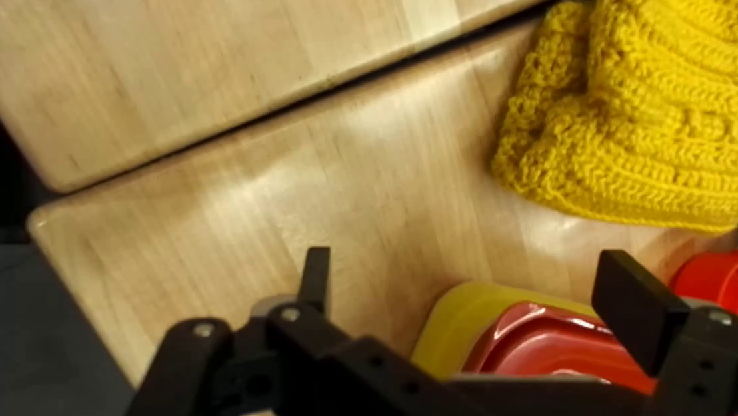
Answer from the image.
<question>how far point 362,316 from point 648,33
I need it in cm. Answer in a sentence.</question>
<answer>From point 362,316 to point 648,33 it is 20.4 centimetres.</answer>
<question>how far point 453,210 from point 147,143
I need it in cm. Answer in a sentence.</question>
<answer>From point 453,210 to point 147,143 it is 16.1 centimetres.</answer>
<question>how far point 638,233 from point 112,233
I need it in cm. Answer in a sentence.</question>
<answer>From point 638,233 to point 112,233 it is 31.5 centimetres.</answer>
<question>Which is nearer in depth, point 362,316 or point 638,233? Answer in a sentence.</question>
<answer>Comparing point 362,316 and point 638,233, the smaller distance from the camera belongs to point 362,316.</answer>
